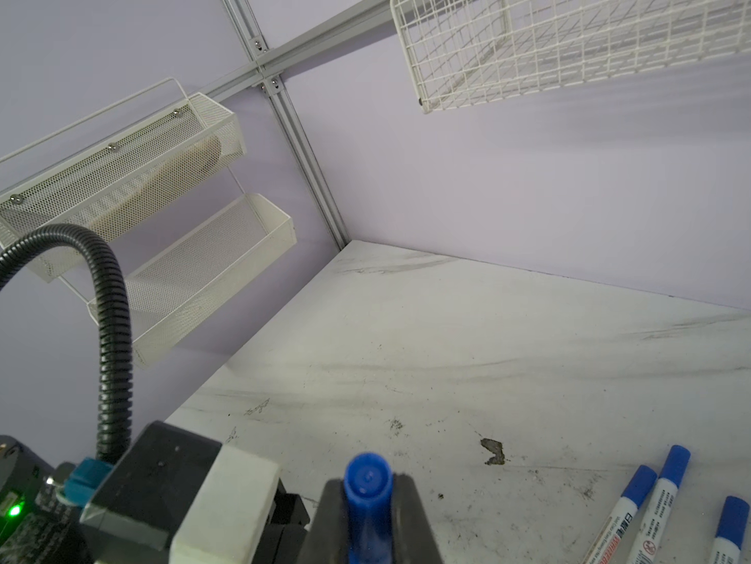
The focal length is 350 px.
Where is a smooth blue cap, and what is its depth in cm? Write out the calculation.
Position in the image: (735, 509)
Opposite edges: (728, 540), (738, 498)
Apparent span = √((738 - 728)² + (540 - 498)²) = 43 px
Real span ≈ 3.2 cm
Depth = focal length · real span / apparent span = 350 · 3.2 / 43 = 26.0 cm
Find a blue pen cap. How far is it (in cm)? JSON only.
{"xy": [369, 473], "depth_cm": 8.8}
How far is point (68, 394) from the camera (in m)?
0.578
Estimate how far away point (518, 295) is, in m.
0.517
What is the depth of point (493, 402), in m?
0.415
